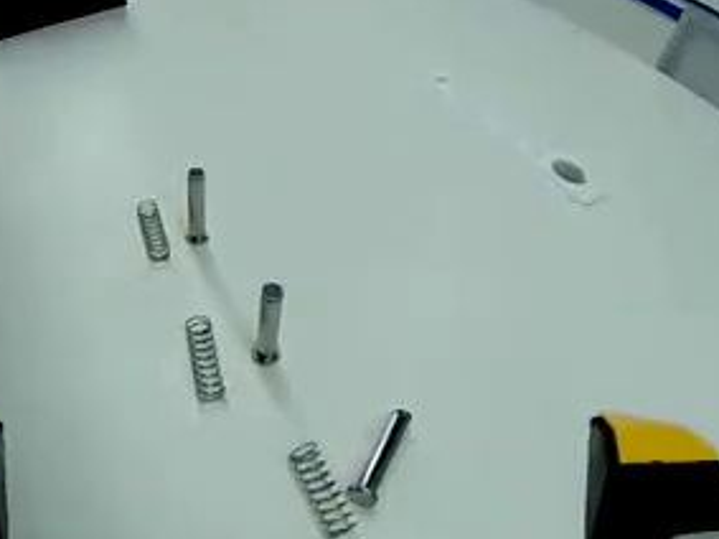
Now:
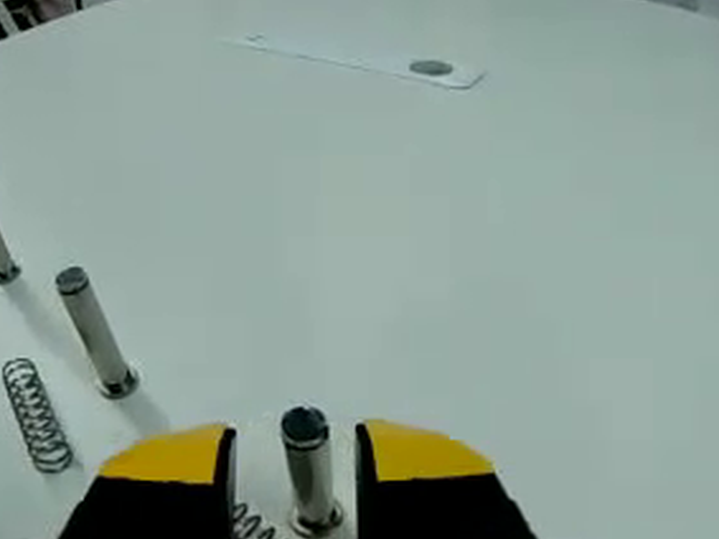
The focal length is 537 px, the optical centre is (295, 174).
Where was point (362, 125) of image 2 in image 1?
[496, 210]
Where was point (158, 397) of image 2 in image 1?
[286, 372]
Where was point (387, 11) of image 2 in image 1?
[557, 90]
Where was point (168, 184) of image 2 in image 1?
[338, 207]
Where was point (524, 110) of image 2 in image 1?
[623, 245]
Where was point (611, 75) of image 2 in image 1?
[710, 234]
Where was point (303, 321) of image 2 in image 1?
[400, 357]
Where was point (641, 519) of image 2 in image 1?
out of view
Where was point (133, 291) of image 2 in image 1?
[292, 289]
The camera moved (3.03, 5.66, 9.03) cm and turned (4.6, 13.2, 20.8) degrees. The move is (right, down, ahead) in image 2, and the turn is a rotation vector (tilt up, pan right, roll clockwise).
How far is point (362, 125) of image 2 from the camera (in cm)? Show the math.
Same point in image 1: (496, 210)
Lens distortion: too large to triangulate
Depth by eye ≈ 37.8 cm
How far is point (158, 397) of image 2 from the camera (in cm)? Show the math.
Same point in image 1: (286, 372)
Lens distortion: too large to triangulate
Depth by eye ≈ 18.8 cm
